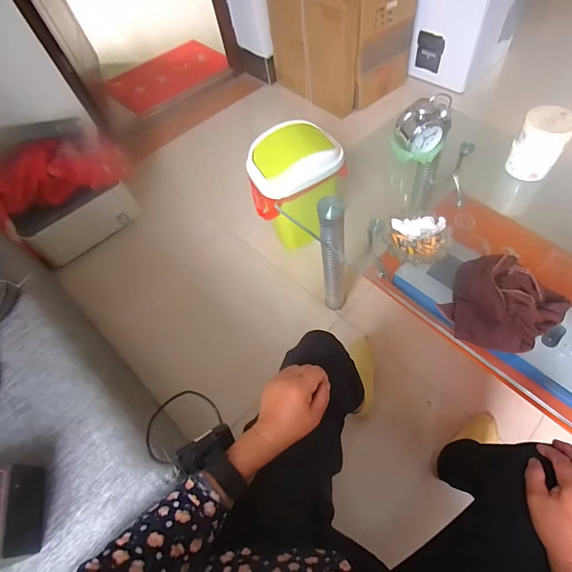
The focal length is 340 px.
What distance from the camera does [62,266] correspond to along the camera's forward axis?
150.5 cm

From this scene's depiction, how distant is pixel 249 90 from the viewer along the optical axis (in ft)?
7.289

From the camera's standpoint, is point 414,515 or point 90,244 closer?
point 414,515

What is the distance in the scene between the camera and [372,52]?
5.503 feet

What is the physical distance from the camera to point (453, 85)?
6.235ft

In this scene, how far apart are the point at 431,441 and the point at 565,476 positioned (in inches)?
21.65

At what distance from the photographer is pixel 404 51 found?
187.4 cm

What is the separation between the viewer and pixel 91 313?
5.142 ft

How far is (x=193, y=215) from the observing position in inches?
66.37

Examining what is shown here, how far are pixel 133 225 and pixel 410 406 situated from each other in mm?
1363

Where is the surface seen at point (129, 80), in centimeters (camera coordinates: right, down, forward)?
(-94.0, -126.4, 236.6)

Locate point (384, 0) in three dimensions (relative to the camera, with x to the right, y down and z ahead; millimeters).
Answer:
(461, -1274, 1572)

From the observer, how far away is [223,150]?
73.76 inches

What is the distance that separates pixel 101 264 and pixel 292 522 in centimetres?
142.4

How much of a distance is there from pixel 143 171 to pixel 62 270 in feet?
1.741

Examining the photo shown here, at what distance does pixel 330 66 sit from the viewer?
1726 mm

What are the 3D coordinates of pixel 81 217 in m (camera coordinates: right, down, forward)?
(-0.788, -0.259, 1.485)

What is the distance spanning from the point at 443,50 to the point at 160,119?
1563 mm

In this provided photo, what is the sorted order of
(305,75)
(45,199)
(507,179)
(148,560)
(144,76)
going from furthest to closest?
(144,76), (305,75), (45,199), (507,179), (148,560)

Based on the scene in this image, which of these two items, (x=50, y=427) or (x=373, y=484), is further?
(x=373, y=484)

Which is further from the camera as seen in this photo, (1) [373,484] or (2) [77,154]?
(2) [77,154]

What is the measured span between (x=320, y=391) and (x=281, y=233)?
865 mm

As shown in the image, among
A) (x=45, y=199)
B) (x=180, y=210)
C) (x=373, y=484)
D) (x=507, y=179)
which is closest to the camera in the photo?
(x=507, y=179)
